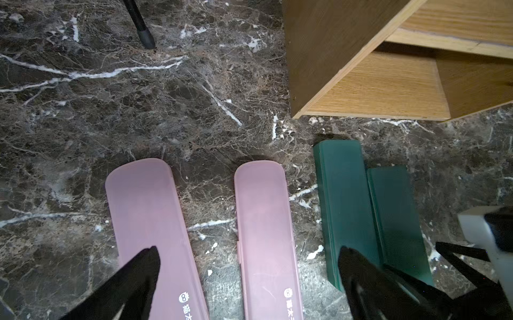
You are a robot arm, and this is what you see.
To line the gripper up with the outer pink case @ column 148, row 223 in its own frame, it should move 12 centimeters left and 8 centimeters down.
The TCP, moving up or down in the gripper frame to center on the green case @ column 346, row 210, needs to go 9 centimeters down.
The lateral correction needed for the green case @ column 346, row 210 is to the right.
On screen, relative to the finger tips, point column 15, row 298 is lower.
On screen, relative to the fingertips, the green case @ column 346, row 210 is higher.
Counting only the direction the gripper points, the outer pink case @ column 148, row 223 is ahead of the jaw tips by 9 centimeters.
